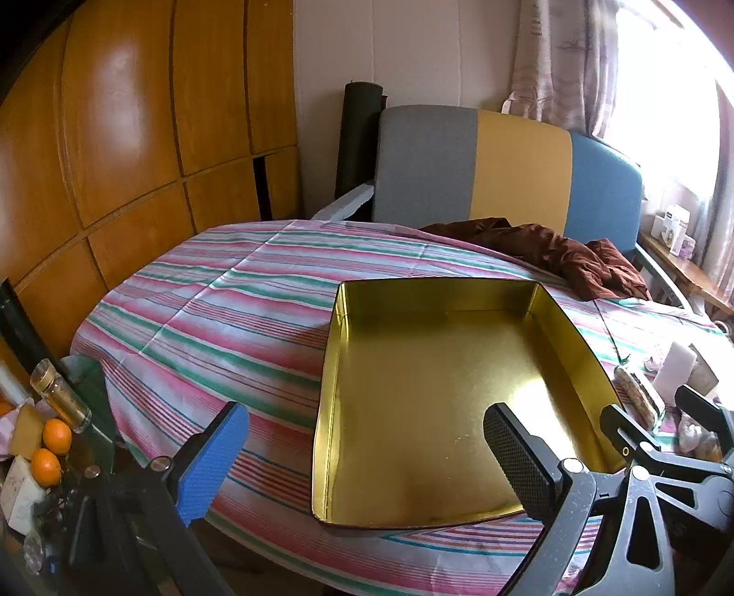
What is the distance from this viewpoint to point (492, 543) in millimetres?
148

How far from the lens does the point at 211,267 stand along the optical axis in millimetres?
503

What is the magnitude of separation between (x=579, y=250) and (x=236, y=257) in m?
0.677

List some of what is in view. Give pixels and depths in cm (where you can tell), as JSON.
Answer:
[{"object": "gold tin", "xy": [413, 367], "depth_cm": 30.0}, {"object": "gold-capped bottle", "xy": [60, 394]}, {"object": "striped tablecloth", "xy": [220, 312], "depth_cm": 38.7}]

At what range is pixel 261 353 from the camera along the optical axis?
0.322m

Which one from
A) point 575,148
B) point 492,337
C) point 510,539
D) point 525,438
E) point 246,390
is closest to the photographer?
point 525,438

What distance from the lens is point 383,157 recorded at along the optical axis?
0.944m

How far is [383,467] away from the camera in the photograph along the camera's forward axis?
0.213 metres

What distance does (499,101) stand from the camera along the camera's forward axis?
2.727 feet

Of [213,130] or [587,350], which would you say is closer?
[587,350]

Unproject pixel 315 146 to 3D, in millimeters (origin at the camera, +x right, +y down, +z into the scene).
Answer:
(-254, -891, 1222)

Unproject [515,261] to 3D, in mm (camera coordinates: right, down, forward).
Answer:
(289, -115, 479)

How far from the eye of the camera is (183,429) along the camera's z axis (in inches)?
9.07

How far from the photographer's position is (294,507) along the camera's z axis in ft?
0.605

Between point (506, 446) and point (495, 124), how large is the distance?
109.3 centimetres

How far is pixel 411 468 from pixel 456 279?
233 mm

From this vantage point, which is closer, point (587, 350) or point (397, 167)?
point (587, 350)

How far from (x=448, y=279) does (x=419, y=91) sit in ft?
3.691
